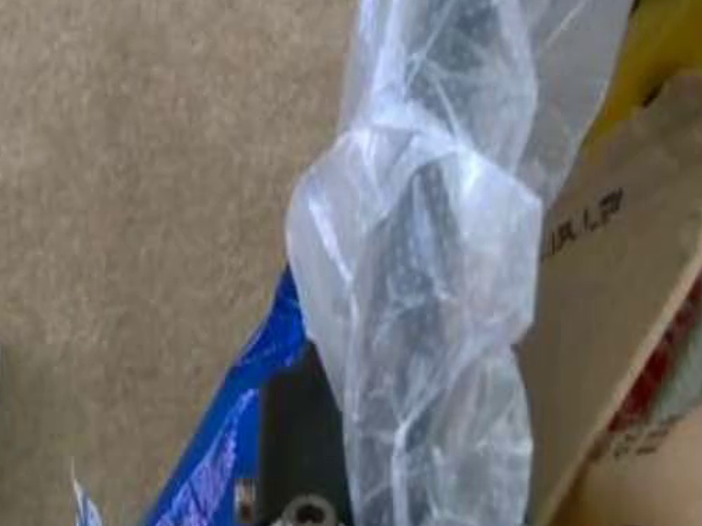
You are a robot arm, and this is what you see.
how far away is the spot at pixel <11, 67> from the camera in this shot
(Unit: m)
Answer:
0.452
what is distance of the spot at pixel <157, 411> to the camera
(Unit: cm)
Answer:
39.2
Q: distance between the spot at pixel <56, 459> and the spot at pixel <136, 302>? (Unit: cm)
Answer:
8.5
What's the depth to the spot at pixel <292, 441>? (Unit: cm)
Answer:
11.4
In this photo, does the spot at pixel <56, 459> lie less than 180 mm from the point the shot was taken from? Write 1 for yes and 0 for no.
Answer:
0
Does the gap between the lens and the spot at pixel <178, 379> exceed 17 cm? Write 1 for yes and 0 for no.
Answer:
1
